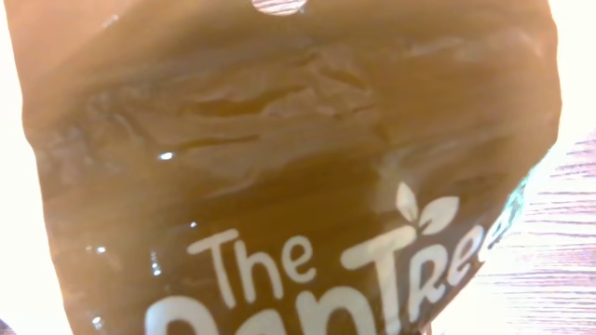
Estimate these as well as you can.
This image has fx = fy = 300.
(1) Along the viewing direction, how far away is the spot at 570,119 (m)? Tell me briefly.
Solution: Looking through the camera, the spot at 570,119 is about 0.213 m away.
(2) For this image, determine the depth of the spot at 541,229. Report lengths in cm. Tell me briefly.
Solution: The spot at 541,229 has a depth from the camera of 22.6 cm.
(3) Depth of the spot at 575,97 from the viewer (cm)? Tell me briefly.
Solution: From where the picture was taken, the spot at 575,97 is about 21.1 cm away.
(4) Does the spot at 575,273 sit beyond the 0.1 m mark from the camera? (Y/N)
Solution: Y
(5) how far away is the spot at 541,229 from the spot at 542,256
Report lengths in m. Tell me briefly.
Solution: From the spot at 542,256 to the spot at 541,229 it is 0.022 m.
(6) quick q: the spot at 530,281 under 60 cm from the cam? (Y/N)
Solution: Y
